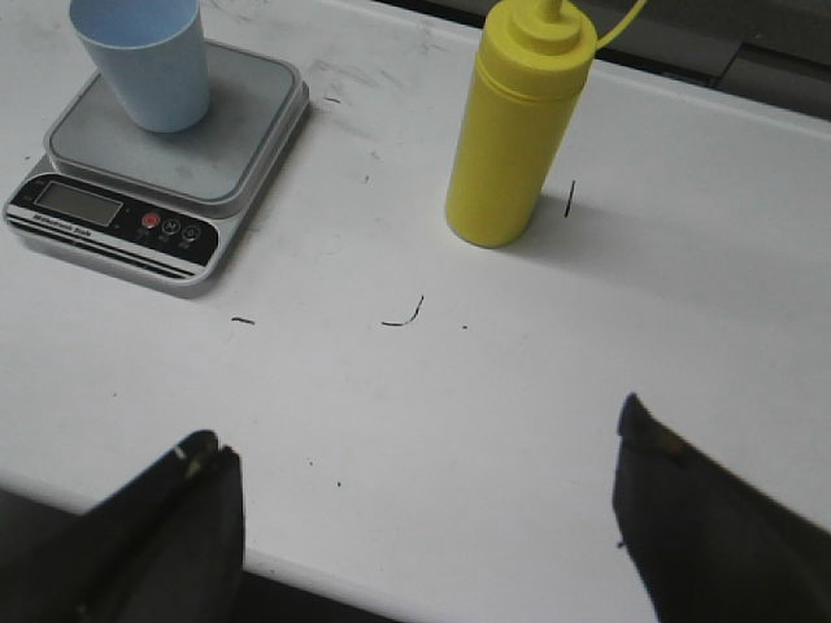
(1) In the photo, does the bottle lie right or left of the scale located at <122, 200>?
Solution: right
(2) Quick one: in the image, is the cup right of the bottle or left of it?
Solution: left
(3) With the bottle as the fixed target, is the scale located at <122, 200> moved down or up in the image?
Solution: up
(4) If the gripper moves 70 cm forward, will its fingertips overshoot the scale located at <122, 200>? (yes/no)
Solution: Yes.
